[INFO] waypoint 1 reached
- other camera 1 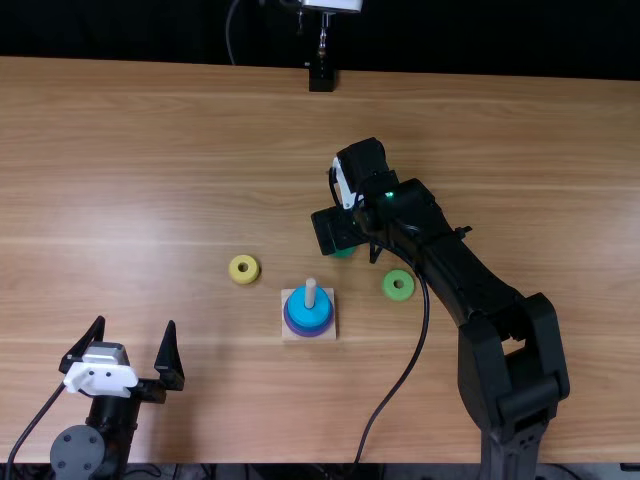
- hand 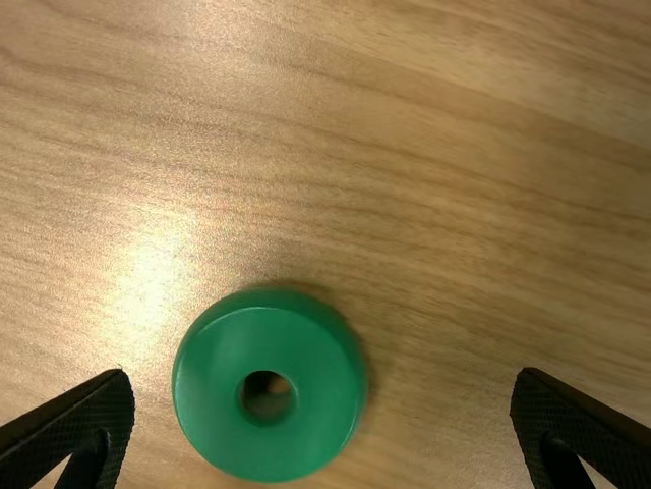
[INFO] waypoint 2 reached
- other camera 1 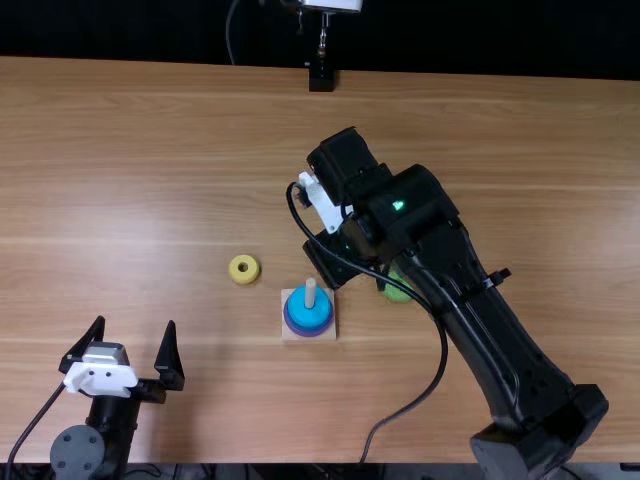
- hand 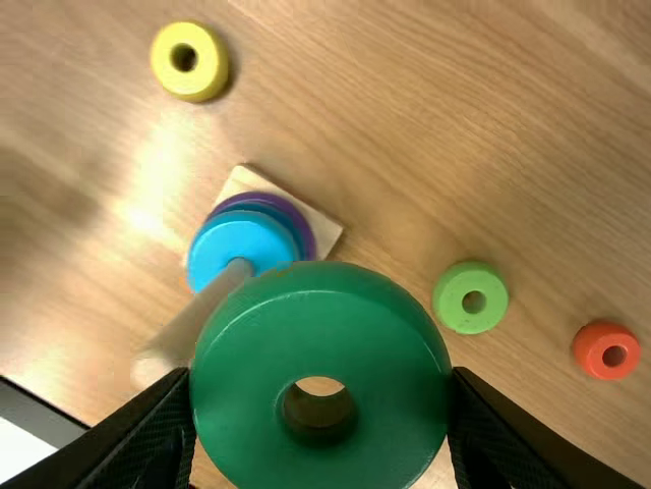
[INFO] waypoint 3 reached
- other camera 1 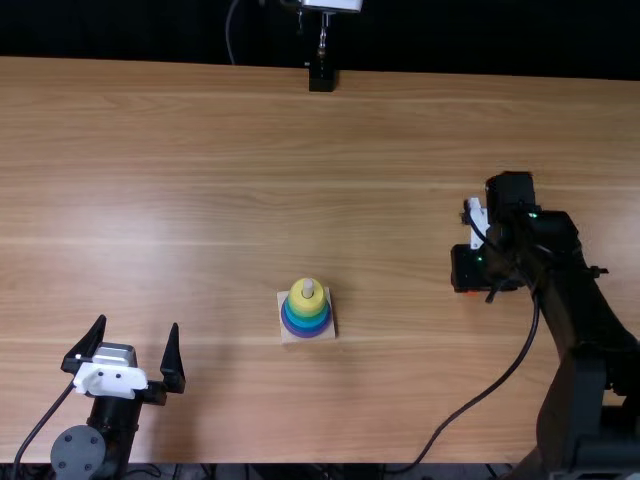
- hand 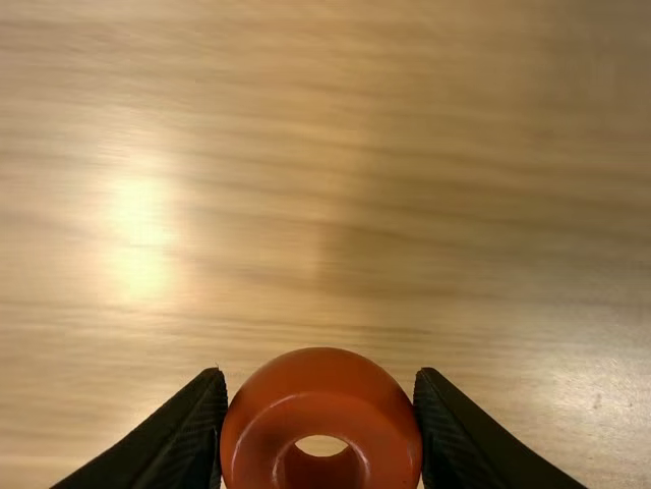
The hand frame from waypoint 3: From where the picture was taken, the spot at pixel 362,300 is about 14 cm away.
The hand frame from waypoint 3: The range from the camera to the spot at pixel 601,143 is 12 cm.
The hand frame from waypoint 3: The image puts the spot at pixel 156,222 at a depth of 13 cm.
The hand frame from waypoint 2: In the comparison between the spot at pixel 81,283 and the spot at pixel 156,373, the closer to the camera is the spot at pixel 156,373.
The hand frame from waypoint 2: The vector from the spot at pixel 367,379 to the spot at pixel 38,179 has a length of 31 cm.
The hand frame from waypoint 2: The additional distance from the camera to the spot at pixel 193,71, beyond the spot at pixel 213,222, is 3 cm.
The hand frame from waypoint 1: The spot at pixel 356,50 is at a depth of 12 cm.
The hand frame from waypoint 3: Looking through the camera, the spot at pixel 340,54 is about 11 cm away.
